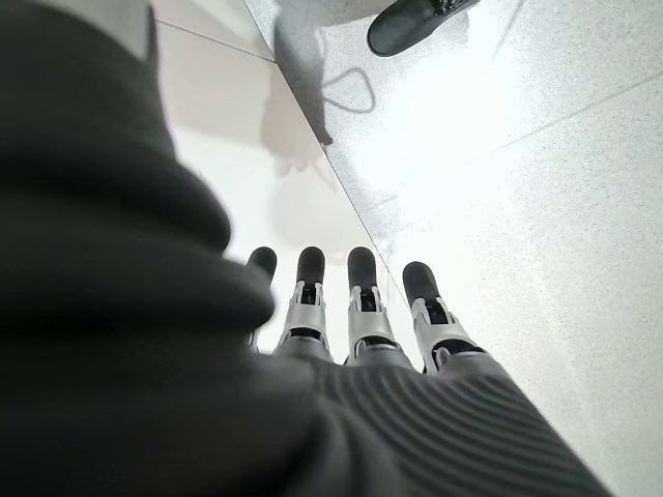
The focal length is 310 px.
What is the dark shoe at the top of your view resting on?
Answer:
The speckled light grey floor
Based on this photo, what's the distance between the spot at (497, 126) and the spot at (414, 201)? (in metres)
Answer:
0.168 m
Which object has the greater depth, the spot at (509, 235) or the spot at (497, 126)?
Answer:
the spot at (509, 235)
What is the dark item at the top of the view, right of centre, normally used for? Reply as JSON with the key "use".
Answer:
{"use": "worn on the foot to protect it when walking"}
Please tell me the depth of the spot at (414, 201) as seen from the camera. (in metres)
Answer:
0.573 m
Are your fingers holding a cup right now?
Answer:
No, they aren't
What depth does the camera see the dark shoe seen at (414, 21) at? (in metres)
Answer:
0.435 m
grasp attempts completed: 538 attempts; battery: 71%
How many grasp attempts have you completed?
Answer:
538 attempts
